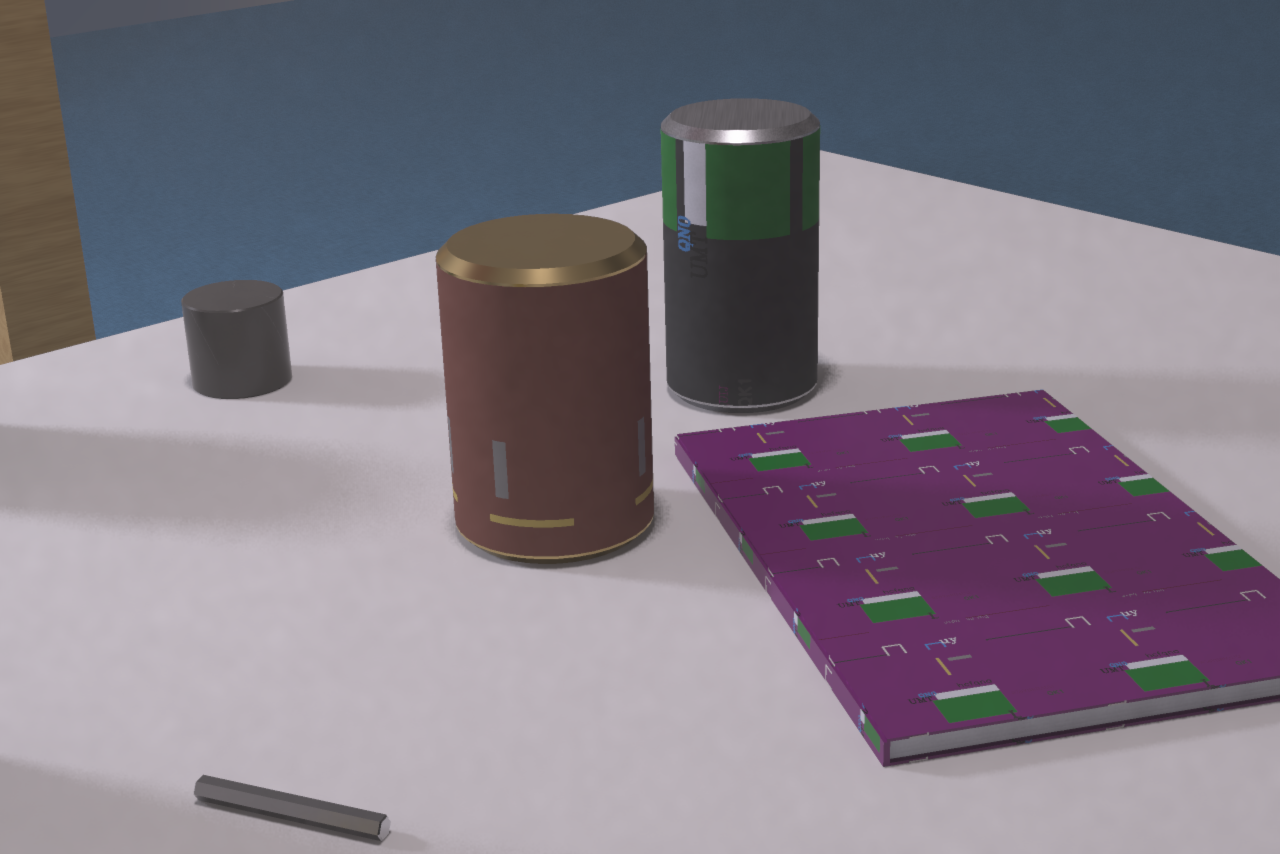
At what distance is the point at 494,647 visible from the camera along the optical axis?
0.59m

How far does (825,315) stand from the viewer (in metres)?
0.88

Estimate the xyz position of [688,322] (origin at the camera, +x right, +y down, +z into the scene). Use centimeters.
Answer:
(2.0, -4.4, 76.2)

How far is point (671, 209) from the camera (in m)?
0.75

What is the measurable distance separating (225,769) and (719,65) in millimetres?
4053

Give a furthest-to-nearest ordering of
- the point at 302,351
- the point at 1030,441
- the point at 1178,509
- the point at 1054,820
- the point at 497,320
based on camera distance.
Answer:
the point at 302,351
the point at 1030,441
the point at 1178,509
the point at 497,320
the point at 1054,820

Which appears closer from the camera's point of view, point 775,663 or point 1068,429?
point 775,663

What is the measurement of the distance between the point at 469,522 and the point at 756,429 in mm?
138

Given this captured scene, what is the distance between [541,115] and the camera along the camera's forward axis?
4005mm

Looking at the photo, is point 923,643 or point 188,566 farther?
point 188,566

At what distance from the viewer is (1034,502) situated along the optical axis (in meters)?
0.66

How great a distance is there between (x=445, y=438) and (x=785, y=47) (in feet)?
13.20

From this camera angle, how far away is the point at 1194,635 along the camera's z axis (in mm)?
569

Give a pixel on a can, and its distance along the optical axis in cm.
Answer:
(741, 253), 74.0 cm

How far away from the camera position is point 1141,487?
67.1 centimetres

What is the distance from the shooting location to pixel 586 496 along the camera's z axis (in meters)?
0.64

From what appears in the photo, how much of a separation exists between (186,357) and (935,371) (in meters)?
0.35

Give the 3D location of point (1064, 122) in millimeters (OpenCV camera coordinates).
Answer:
(891, -639, 3811)
